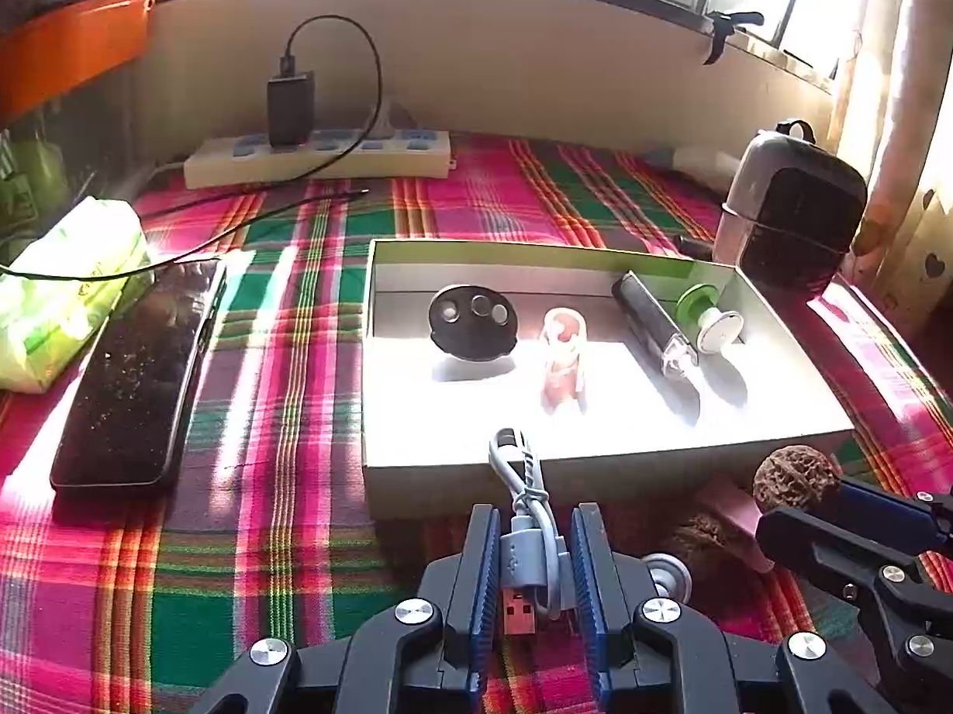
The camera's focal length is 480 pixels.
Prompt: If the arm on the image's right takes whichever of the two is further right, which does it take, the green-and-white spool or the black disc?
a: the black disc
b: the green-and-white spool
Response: b

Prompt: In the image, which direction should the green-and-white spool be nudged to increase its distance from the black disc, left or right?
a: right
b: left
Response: a

